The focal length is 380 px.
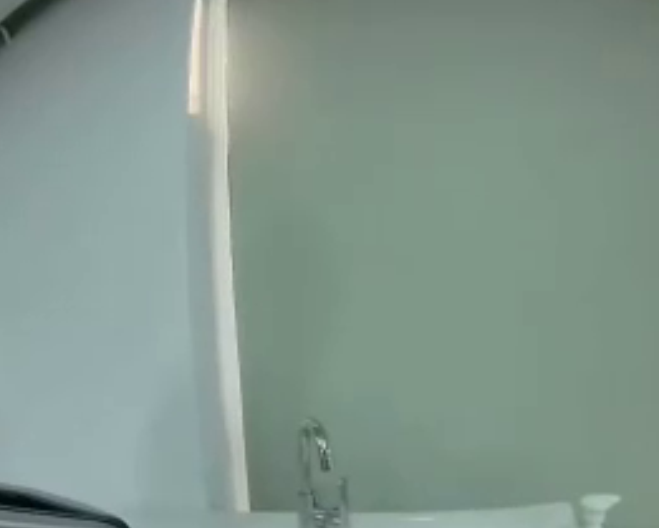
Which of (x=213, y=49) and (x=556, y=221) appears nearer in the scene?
(x=556, y=221)

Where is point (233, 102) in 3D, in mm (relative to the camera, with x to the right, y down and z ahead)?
(-274, -487, 1150)

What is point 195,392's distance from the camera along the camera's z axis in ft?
2.502

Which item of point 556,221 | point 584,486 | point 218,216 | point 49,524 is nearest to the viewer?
point 49,524

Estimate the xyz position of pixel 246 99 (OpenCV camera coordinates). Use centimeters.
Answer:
(-23.4, -48.7, 113.9)

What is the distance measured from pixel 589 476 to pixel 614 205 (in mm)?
638

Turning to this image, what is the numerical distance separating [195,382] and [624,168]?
1.145 meters

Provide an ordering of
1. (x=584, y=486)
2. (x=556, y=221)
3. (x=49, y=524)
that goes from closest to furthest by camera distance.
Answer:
(x=49, y=524)
(x=584, y=486)
(x=556, y=221)

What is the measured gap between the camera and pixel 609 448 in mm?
681

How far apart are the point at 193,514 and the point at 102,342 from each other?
1.571 feet

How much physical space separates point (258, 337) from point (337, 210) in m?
0.365

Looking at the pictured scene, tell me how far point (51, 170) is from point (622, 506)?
5.853 feet

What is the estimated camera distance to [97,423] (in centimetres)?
80.0

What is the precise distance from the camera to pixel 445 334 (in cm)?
83.0

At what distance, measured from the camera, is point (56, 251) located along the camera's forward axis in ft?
3.165

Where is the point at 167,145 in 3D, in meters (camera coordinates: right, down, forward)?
(-0.393, -0.311, 0.948)

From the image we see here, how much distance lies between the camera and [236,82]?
3.836ft

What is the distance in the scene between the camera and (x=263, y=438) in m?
0.852

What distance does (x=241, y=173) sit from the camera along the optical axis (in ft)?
3.518

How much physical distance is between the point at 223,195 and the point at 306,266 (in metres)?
0.316

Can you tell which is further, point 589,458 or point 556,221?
point 556,221

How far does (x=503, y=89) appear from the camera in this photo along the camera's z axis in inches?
38.30

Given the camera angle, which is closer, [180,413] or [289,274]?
[180,413]
